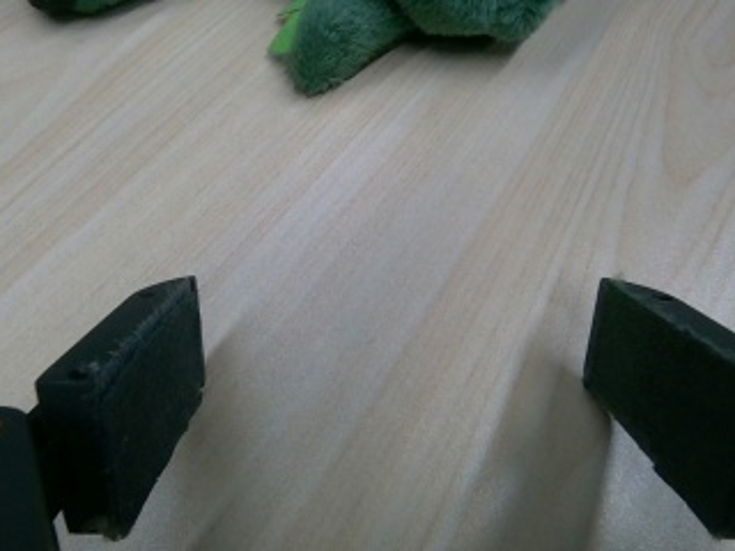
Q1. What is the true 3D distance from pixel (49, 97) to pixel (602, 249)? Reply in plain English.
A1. Around 15.5 cm, point to point.

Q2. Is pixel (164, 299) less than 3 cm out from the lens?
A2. No

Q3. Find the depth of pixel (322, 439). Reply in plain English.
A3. Roughly 9.8 cm.

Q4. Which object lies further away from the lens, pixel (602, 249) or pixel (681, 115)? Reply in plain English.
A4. Pixel (681, 115) is deeper.

